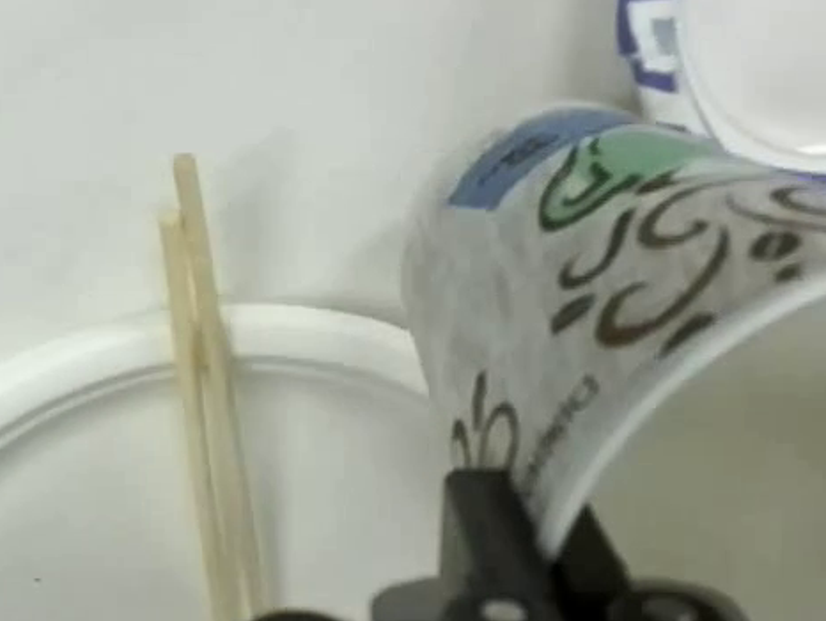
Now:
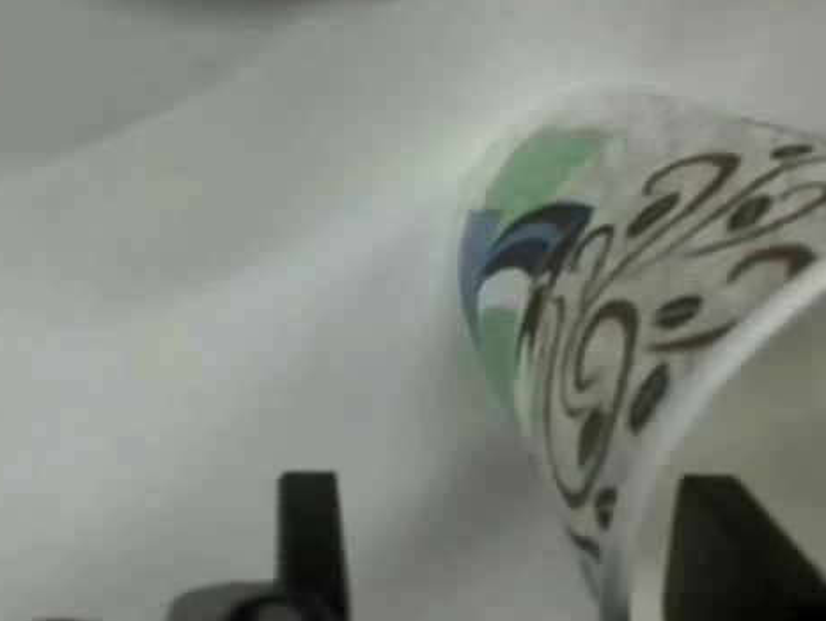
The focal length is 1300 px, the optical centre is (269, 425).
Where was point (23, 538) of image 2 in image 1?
hidden
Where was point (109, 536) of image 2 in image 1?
hidden
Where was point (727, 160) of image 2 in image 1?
out of view
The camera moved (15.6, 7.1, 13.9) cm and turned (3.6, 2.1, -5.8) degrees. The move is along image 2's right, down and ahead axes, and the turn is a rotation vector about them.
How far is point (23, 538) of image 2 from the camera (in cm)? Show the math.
Same point in image 1: hidden, so can't triangulate
Estimated depth ≈ 26.5 cm
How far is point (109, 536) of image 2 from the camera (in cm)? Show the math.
Same point in image 1: hidden, so can't triangulate
Estimated depth ≈ 26.9 cm
